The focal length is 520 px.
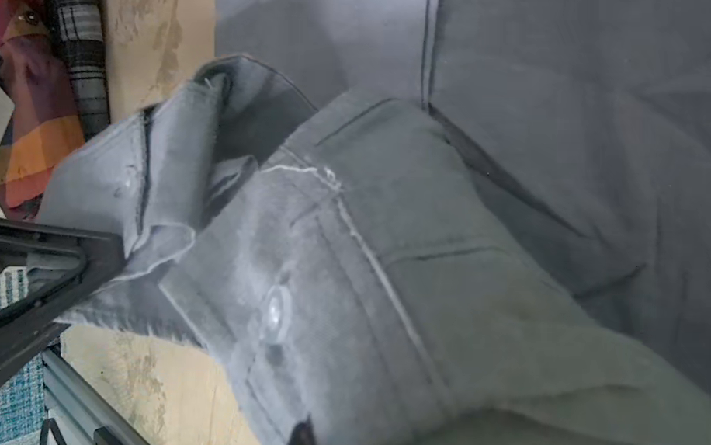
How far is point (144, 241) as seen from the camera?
0.192 metres

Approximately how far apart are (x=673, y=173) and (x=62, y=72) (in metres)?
0.449

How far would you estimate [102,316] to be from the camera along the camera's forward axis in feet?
0.654

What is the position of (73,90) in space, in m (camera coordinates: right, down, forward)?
(-0.249, -0.109, 0.439)

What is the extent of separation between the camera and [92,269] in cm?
19.8

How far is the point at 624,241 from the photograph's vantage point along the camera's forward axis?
0.161 m

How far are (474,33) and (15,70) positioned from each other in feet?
1.376

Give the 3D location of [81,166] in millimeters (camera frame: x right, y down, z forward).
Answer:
(-114, -22, 211)

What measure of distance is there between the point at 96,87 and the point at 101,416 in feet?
1.080

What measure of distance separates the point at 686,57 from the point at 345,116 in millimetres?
92

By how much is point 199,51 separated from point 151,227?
19.6cm

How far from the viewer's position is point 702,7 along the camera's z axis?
13.8cm

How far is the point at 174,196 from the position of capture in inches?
7.11

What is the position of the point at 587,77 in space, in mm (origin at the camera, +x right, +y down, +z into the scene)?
(68, -41, 156)

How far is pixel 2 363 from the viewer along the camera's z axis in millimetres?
191

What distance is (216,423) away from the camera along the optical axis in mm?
387

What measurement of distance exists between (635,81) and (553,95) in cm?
2.2

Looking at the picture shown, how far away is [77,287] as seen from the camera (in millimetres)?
194
